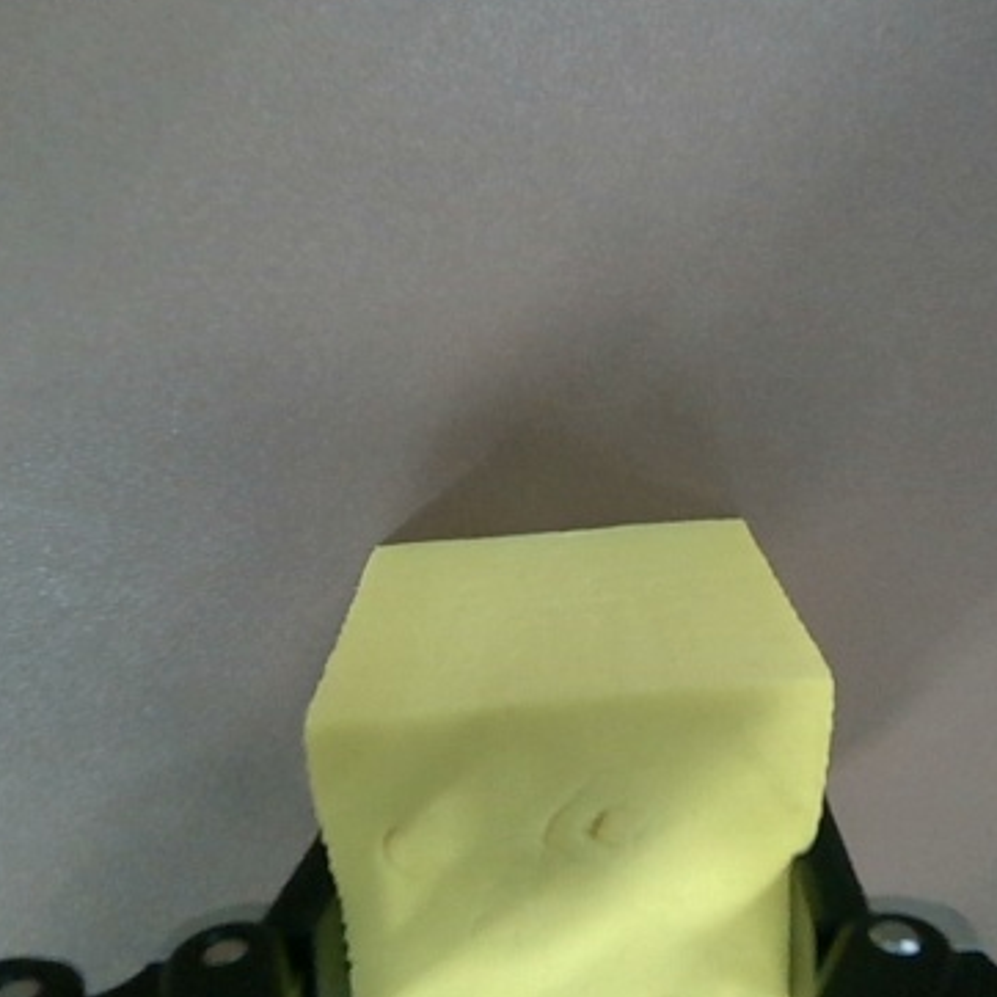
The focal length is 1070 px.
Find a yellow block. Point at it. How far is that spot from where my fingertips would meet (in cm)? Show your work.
Where the fingertips would meet: pixel (583, 836), depth ≈ 16.4 cm
Yellow block: pixel (571, 731), depth ≈ 12.3 cm
Ahead = object depth - fingertip depth = 12.3 - 16.4 = -4.1 cm
Right of the fingertips ≈ 0.1 cm
Down from the fingertips ≈ -2.7 cm
Distance = √(ahead² + right² + down²) = √((-4.1)² + 0.1² + (-2.7)²) = 4.9 cm
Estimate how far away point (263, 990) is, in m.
0.106
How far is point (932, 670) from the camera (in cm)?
19.3
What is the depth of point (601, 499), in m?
0.179
